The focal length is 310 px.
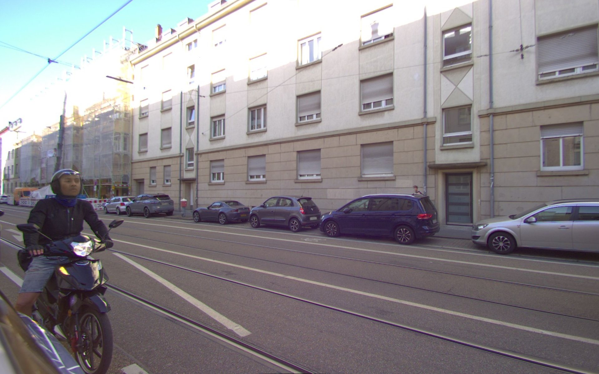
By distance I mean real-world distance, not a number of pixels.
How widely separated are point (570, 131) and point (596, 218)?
16.3 ft

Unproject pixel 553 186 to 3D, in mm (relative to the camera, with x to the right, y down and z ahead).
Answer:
(9143, 25, 11003)

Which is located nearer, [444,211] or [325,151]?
[444,211]

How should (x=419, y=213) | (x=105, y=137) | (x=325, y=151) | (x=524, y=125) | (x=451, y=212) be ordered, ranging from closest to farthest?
1. (x=419, y=213)
2. (x=524, y=125)
3. (x=451, y=212)
4. (x=325, y=151)
5. (x=105, y=137)

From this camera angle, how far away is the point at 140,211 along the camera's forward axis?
21891 mm

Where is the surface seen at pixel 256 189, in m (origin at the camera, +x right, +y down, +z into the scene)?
(-2.46, 0.25, 20.13)

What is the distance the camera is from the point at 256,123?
20767 mm

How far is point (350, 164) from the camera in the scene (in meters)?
16.0

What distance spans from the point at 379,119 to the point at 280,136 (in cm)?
640

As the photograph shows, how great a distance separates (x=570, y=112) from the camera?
1077cm

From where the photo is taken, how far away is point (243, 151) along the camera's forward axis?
68.9ft

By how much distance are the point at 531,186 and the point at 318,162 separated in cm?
958

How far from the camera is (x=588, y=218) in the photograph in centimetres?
758

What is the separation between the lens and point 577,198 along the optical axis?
8660mm

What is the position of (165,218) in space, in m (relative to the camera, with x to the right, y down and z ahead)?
(-9.16, 2.20, 22.04)

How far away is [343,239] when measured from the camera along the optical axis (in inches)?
448

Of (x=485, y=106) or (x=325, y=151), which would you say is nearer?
(x=485, y=106)

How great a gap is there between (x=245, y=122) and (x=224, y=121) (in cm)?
217

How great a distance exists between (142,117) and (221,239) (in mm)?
24358

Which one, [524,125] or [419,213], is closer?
[419,213]

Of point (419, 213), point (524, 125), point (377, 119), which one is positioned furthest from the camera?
point (377, 119)

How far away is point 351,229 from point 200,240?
5343 millimetres

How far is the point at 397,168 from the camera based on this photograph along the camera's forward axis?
1446 cm
